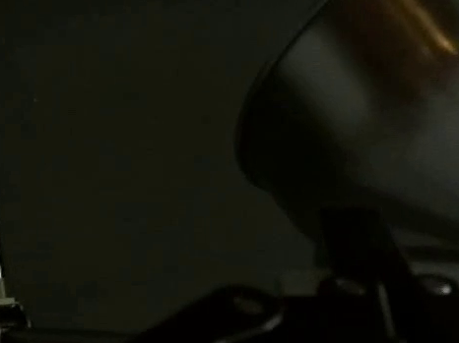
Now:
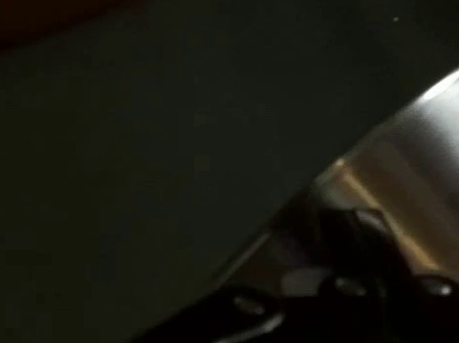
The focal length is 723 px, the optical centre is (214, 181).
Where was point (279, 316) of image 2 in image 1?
on the gripper
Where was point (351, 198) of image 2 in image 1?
moved
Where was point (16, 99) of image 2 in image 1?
[240, 10]
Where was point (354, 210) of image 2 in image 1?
on the gripper
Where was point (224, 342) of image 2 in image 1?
on the gripper
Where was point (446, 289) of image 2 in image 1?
on the gripper
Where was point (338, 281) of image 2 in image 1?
on the gripper
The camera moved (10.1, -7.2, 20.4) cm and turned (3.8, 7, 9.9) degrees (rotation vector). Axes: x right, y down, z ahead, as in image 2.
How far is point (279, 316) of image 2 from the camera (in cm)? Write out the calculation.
In image 1: it moves with the camera, so can't triangulate
Depth ≈ 12.1 cm
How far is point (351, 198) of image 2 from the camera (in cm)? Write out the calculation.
In image 1: it moved, so can't triangulate
Depth ≈ 17.0 cm
